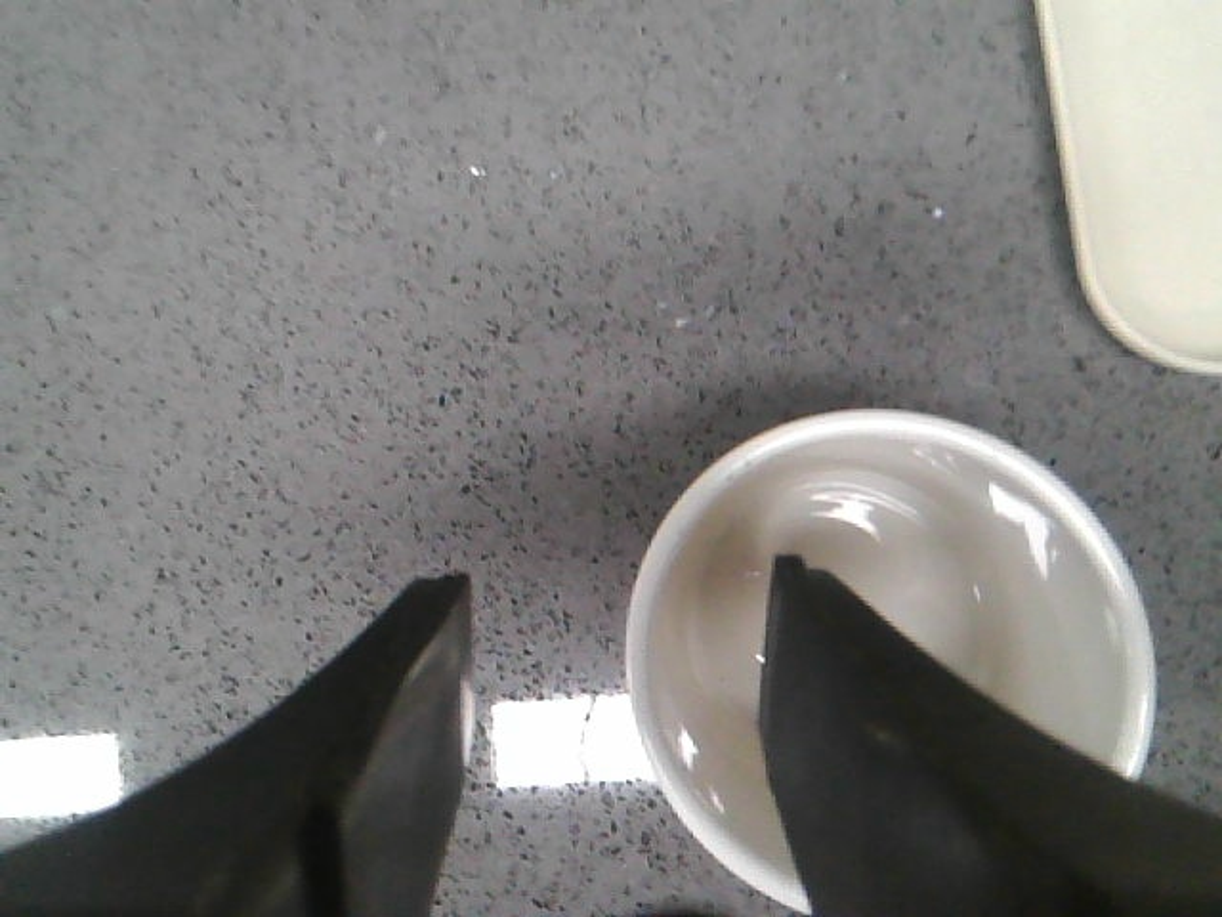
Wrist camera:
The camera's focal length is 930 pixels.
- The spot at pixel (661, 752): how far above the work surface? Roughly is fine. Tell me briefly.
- Measured up from the work surface, the spot at pixel (661, 752) is at 9 cm.
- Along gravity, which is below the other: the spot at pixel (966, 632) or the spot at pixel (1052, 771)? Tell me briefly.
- The one that's lower is the spot at pixel (966, 632).
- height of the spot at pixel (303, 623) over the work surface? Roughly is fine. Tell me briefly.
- The spot at pixel (303, 623) is 0 cm above the work surface.
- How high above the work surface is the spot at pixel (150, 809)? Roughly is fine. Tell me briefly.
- The spot at pixel (150, 809) is 21 cm above the work surface.
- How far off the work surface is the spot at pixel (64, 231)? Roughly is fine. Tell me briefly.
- The spot at pixel (64, 231) is 0 cm above the work surface.
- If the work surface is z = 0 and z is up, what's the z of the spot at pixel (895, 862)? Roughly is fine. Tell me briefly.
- Relative to the work surface, the height of the spot at pixel (895, 862) is 18 cm.
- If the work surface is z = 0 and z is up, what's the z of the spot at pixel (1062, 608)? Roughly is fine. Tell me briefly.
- The spot at pixel (1062, 608) is 7 cm above the work surface.
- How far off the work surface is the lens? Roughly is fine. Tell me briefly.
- The camera is 27 cm above the work surface.
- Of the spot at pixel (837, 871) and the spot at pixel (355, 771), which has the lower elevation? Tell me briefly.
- The one that's lower is the spot at pixel (837, 871).
